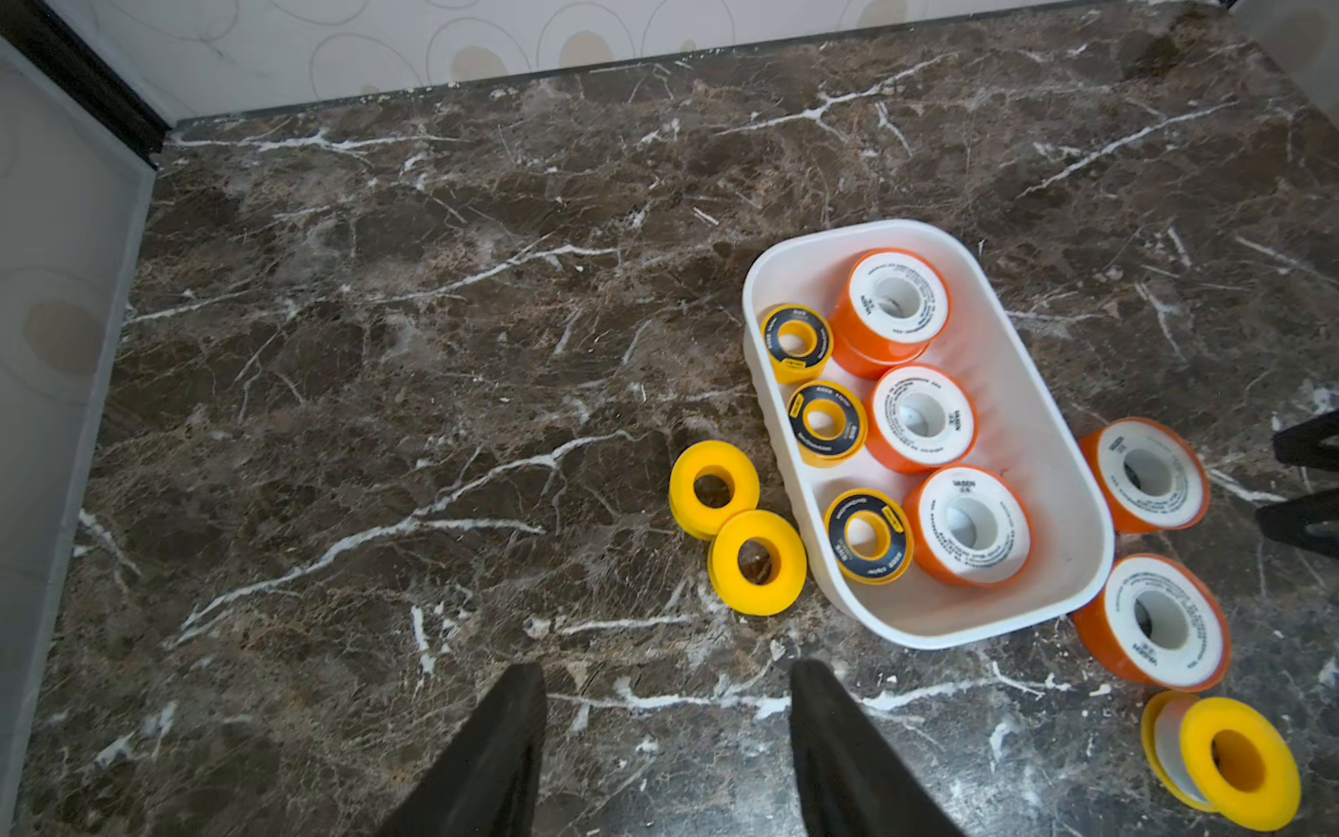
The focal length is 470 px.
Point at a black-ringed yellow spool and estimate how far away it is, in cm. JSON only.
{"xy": [797, 335], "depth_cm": 36.3}
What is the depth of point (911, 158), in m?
0.438
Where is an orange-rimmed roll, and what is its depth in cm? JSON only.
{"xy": [1151, 626], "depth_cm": 29.8}
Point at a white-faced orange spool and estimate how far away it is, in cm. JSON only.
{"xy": [923, 416], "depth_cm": 33.3}
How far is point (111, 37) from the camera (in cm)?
40.6
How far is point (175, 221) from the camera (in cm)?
40.2
